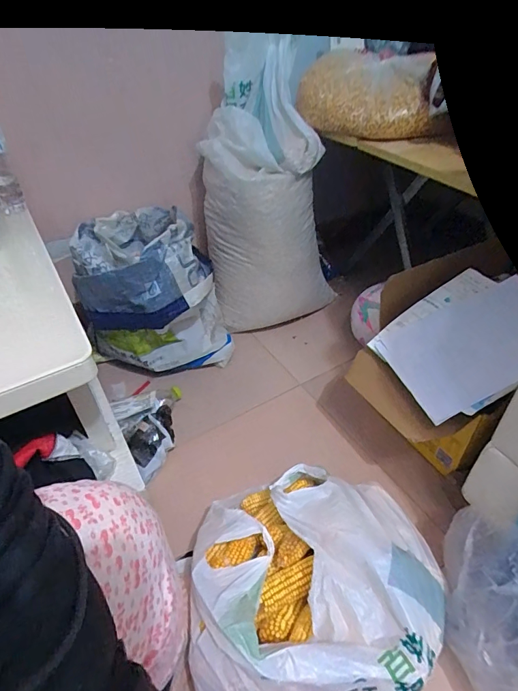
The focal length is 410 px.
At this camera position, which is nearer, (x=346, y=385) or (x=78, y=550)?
(x=78, y=550)

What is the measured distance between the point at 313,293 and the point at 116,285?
0.583 meters

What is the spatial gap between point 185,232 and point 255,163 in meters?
0.219

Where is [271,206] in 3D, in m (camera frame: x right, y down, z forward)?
(0.029, -0.321, 0.948)

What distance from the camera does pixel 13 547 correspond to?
0.740 ft

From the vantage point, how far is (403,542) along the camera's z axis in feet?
2.000

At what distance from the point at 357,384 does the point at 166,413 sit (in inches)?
17.72

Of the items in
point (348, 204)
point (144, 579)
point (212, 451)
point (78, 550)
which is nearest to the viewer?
point (78, 550)

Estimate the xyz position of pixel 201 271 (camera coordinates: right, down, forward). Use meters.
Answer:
(-0.141, -0.181, 1.001)

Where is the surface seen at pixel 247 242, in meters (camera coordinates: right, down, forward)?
(-0.028, -0.255, 1.021)

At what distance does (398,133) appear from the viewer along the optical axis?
3.019ft

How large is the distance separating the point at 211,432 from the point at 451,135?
87.8 cm

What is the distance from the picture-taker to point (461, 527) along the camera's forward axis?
0.651 m

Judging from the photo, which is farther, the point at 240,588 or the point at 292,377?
the point at 292,377

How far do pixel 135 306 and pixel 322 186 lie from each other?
2.508 ft

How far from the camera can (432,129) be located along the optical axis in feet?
2.998

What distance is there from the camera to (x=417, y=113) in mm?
886

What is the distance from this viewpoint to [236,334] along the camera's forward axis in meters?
1.210

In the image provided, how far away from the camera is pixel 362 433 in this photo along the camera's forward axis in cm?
96.0

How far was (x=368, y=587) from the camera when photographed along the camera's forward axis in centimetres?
56.0

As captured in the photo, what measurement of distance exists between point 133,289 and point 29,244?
0.240 metres

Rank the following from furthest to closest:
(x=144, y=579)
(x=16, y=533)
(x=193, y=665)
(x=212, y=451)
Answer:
(x=212, y=451) → (x=193, y=665) → (x=144, y=579) → (x=16, y=533)

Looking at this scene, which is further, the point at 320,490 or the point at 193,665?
the point at 320,490
